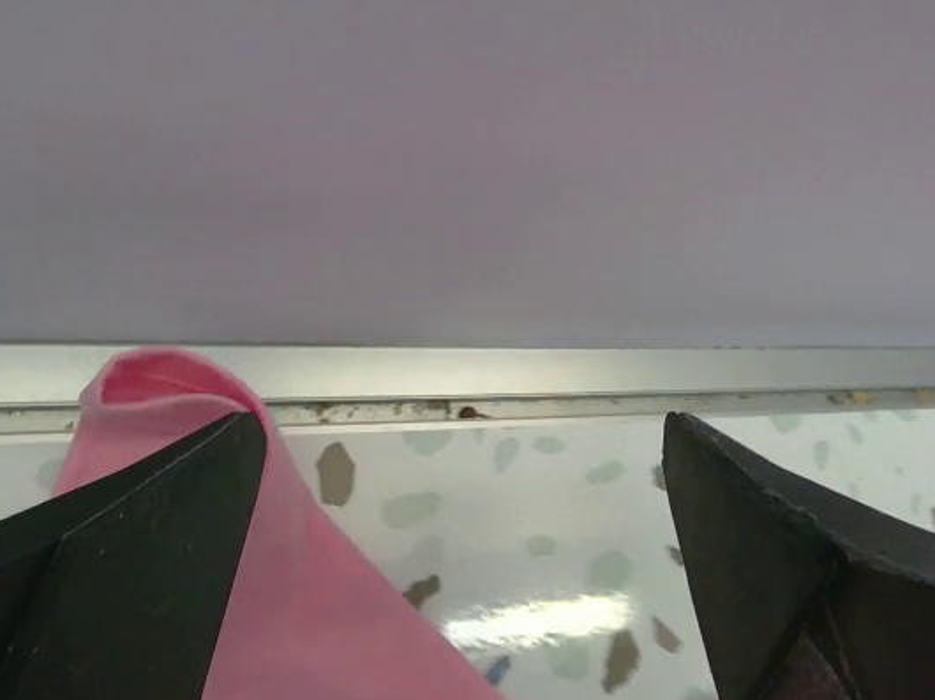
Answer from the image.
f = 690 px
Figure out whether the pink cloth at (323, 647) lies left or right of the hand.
left
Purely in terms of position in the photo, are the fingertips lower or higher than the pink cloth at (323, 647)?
higher
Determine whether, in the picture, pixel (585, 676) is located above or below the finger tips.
below
